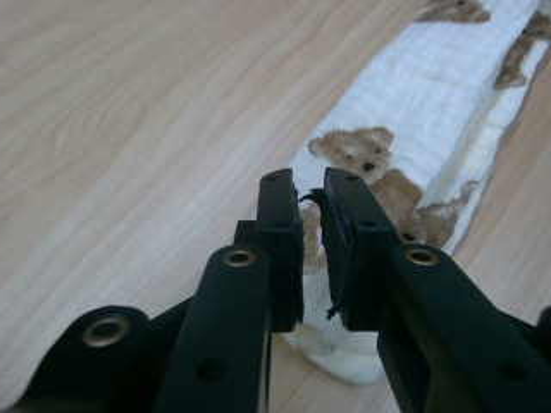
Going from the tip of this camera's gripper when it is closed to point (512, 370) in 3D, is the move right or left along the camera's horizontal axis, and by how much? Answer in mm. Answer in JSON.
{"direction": "right", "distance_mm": 20}

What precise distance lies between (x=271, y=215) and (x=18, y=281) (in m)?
0.134

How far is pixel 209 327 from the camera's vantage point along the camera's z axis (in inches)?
2.32

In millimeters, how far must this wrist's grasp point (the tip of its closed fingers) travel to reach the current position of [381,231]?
33

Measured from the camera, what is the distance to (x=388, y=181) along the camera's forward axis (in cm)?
15.7

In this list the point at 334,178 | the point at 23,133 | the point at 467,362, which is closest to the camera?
the point at 467,362

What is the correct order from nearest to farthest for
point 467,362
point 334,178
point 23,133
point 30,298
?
1. point 467,362
2. point 334,178
3. point 30,298
4. point 23,133

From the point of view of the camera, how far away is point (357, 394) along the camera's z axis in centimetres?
14.0

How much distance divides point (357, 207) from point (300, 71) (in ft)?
0.502

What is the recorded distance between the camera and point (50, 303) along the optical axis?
0.513 feet

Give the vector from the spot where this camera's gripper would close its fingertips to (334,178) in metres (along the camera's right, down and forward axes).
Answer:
(0.006, -0.010, 0.000)

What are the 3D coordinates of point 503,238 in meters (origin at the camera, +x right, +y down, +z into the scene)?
(0.106, 0.015, 0.170)

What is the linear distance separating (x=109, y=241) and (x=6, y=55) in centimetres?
14.9

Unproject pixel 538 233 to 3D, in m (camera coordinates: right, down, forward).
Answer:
(0.123, 0.013, 0.172)

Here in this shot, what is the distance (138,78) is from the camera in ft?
0.714

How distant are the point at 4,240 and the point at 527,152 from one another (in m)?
0.261

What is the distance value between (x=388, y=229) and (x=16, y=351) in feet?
0.498

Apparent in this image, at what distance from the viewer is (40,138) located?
0.197m

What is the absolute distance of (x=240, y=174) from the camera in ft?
0.612

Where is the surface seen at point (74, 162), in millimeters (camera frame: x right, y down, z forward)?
(-101, -22, 189)

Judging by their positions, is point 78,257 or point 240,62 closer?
point 78,257

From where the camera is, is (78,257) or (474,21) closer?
(78,257)

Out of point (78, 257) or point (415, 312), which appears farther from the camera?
point (78, 257)

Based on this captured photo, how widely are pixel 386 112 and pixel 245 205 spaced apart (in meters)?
0.080

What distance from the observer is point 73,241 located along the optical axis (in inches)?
6.67

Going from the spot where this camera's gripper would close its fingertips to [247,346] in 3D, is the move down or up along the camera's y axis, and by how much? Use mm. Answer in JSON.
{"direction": "down", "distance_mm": 19}

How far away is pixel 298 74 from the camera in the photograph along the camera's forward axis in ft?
0.719
